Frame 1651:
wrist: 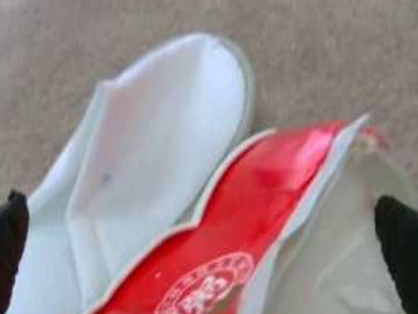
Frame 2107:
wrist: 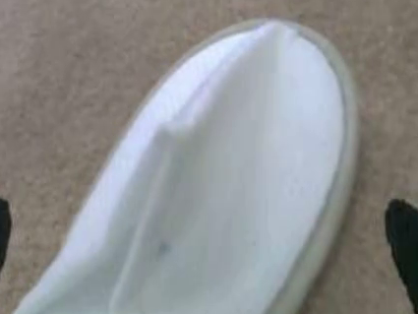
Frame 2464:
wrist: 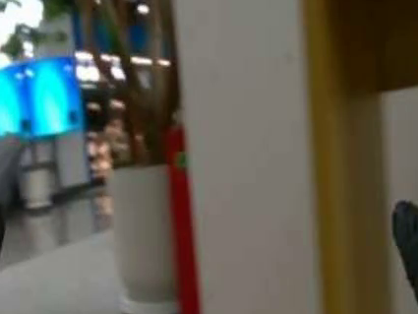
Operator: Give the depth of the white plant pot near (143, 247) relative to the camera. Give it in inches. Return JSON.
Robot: {"answer_in": 70.4}
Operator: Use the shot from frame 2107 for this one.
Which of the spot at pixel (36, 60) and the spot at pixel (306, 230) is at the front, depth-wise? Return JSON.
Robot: {"answer": "spot at pixel (306, 230)"}
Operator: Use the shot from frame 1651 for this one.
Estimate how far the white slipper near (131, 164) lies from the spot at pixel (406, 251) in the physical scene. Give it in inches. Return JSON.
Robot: {"answer_in": 5.9}
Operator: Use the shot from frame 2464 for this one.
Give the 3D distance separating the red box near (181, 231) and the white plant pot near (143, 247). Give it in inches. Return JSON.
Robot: {"answer_in": 7.2}
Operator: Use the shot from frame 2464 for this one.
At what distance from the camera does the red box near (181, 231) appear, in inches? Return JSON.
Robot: {"answer_in": 66.7}
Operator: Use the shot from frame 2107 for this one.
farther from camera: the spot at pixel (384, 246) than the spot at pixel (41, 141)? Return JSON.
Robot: {"answer": false}
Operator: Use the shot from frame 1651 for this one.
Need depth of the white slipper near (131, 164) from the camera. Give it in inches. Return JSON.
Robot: {"answer_in": 9.5}
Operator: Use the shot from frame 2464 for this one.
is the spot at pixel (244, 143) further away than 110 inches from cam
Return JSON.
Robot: {"answer": false}
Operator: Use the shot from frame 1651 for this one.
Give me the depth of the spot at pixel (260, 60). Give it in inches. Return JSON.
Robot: {"answer_in": 13.5}
